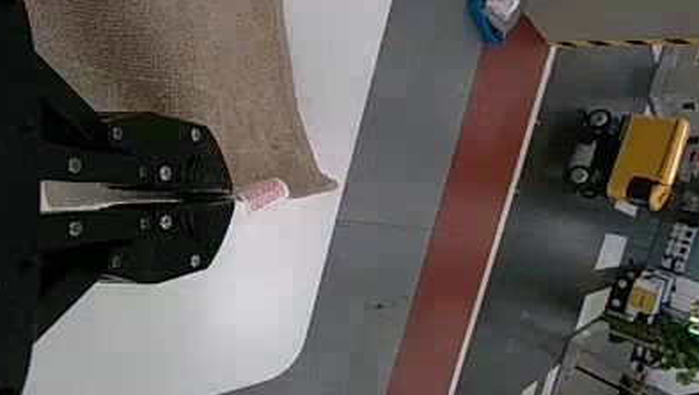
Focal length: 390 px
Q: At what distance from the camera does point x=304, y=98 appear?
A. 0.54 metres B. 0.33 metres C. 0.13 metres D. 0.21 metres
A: B.
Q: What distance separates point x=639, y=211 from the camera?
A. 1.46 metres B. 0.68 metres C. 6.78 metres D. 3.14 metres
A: C.
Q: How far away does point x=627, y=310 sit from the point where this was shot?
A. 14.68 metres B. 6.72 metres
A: B.
